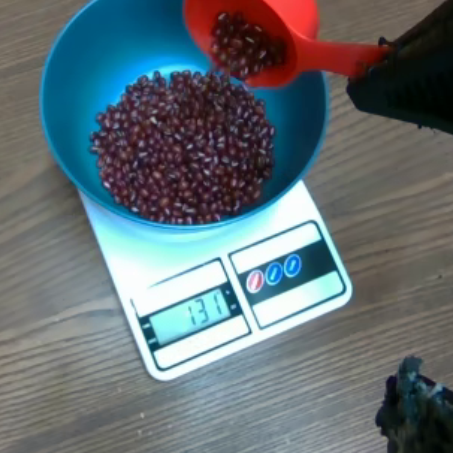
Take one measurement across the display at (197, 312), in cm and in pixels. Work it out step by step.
Actual span ≈ 5.2 cm
Opposite edges: (154, 331), (224, 301)
Apparent span = √((224 − 154)² + (331 − 301)²) = 76 px
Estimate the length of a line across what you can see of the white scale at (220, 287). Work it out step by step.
Actual span ≈ 15.2 cm
Opposite edges: (116, 291), (318, 210)
Apparent span = √((318 − 116)² + (291 − 210)²) = 218 px
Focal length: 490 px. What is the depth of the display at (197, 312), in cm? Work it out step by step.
Distance = focal length × actual span ÷ apparent span = 490 × 5.2 ÷ 76 = 33.5 cm
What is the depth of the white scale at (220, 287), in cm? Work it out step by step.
Distance = focal length × actual span ÷ apparent span = 490 × 15.2 ÷ 218 = 34.2 cm
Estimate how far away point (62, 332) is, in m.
0.34
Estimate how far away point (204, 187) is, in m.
0.32
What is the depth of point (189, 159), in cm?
32.1
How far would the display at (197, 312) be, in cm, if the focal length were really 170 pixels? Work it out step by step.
Distance = focal length × actual span ÷ apparent span = 170 × 5.2 ÷ 76 = 11.6 cm
